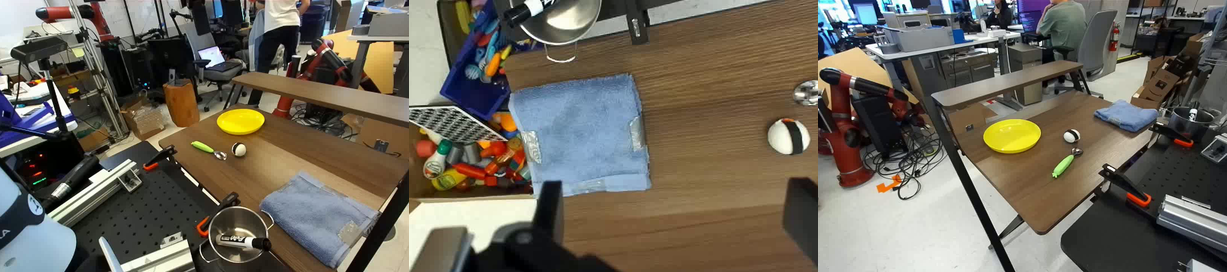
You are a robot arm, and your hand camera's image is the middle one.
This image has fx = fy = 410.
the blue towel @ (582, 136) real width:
17 cm.
